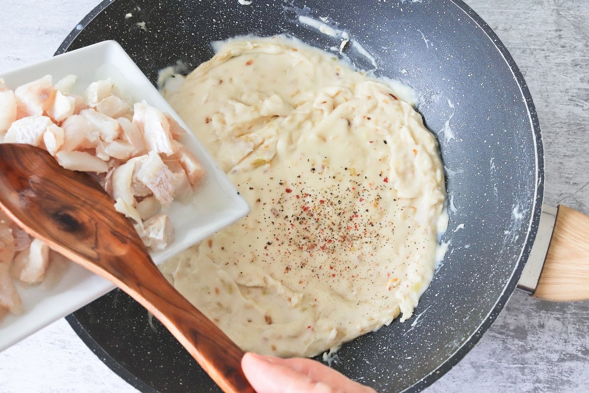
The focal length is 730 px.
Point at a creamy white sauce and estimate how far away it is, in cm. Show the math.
Position in the image: (309, 200)
Edge pixels: (283, 39), (333, 346)
Apparent span = sqrt((333 - 283)^2 + (346 - 39)^2) = 311 px
Physical span: about 19.9 cm
Distance = focal length * physical span / apparent span = 730 * 19.9 / 311 = 46.7 cm
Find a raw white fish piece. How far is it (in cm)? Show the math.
Position in the image: (153, 127)
Edge pixels: (138, 102), (169, 154)
Apparent span = sqrt((169 - 138)^2 + (154 - 102)^2) = 61 px
Physical span: about 3.2 cm
Distance = focal length * physical span / apparent span = 730 * 3.2 / 61 = 38.3 cm
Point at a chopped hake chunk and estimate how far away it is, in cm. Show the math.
Position in the image: (157, 178)
Edge pixels: (147, 154), (170, 202)
Apparent span = sqrt((170 - 147)^2 + (202 - 154)^2) = 53 px
Physical span: about 2.7 cm
Distance = focal length * physical span / apparent span = 730 * 2.7 / 53 = 37.2 cm
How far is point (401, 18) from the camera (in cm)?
48.5
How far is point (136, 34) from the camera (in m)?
0.481
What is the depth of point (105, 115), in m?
0.388
